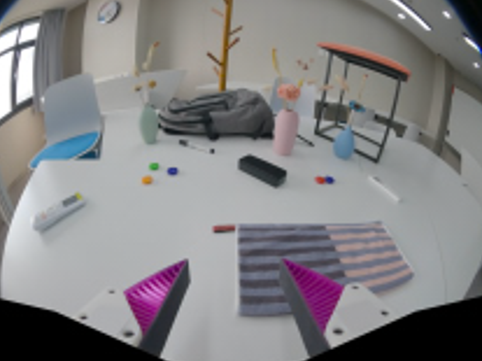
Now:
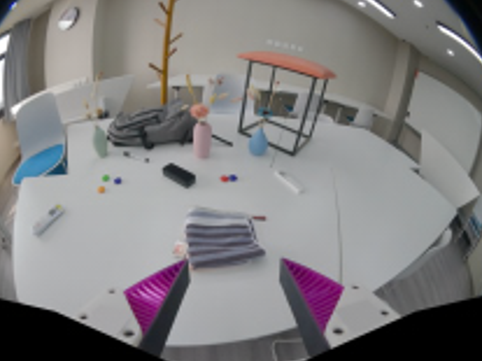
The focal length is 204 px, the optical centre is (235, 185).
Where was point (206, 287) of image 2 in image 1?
hidden
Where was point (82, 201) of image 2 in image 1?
[117, 192]
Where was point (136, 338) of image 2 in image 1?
on the gripper
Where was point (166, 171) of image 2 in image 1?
[244, 163]
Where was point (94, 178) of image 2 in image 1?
[138, 165]
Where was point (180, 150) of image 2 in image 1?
[254, 144]
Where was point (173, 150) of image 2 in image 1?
[245, 143]
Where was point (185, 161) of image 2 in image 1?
[266, 155]
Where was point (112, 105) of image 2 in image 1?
[159, 101]
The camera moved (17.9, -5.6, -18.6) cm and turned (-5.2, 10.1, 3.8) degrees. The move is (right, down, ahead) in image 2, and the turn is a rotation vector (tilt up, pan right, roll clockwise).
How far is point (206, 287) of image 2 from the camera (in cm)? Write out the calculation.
Match in image 1: hidden, so can't triangulate
Depth ~ 43.6 cm
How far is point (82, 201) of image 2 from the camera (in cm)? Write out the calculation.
Match in image 1: (117, 192)
Lens distortion: too large to triangulate
Depth ~ 57.3 cm
